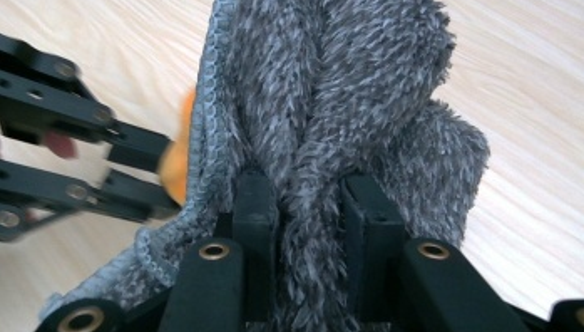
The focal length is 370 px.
Point to the fuzzy grey cloth, then give the depth in millimetres. Don't guess: give "n/a" if it isn't shown.
(337, 94), 91 millimeters
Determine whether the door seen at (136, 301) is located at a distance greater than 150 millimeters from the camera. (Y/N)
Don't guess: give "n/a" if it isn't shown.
n/a
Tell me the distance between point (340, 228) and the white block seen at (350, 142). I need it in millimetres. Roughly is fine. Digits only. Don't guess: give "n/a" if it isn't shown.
n/a
From point (114, 67), how far is point (72, 56)? I need it in millimetres. Roughly is fine. Digits only.
42
